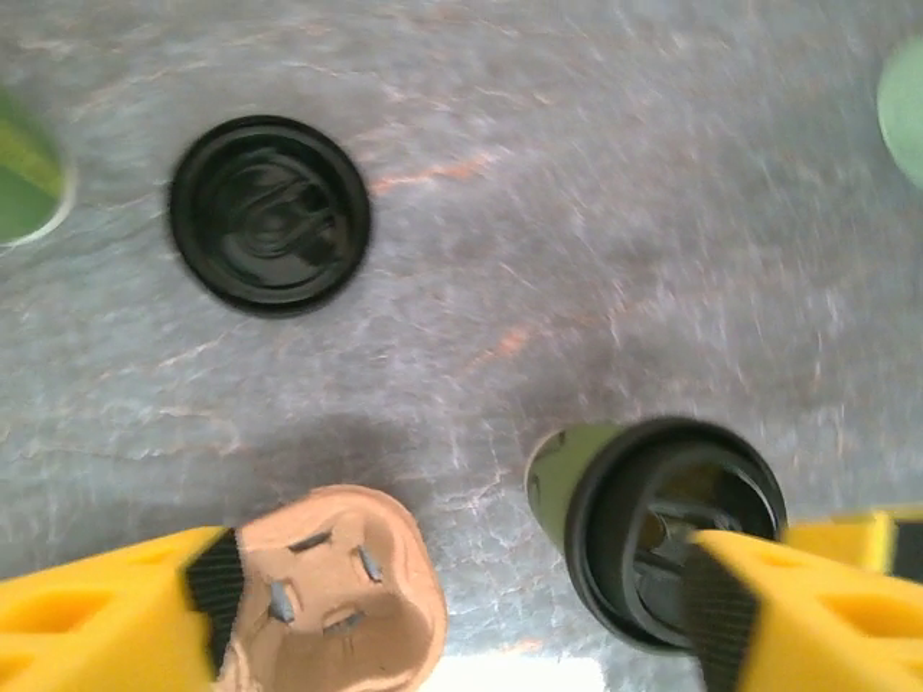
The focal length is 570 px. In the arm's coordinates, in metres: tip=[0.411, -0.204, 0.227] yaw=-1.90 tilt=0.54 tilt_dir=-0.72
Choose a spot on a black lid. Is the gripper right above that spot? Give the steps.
Black lid: at (270, 208)
Going straight down, the gripper lands at: (377, 429)
Gap right in the image ≈ -0.052 m
Gap up in the image ≈ 0.109 m
Image right, in the arm's axes = (cos(yaw), sin(yaw)) = (cos(-1.90), sin(-1.90)) = (-0.323, -0.946)
Image up, in the arm's axes = (-sin(yaw), cos(yaw)) = (0.946, -0.323)
Move = gap right × image right + gap up × image up = -0.052 × (-0.323, -0.946) + 0.109 × (0.946, -0.323) = (0.120, 0.014) m
Goal = tip + move = (0.411, -0.204) + (0.120, 0.014) = (0.531, -0.190) m
Distance to move = √(0.120² + 0.014²) = 0.121 m
Lined up (within 0.02 m)? 0.121 ≥ 0.02, so no
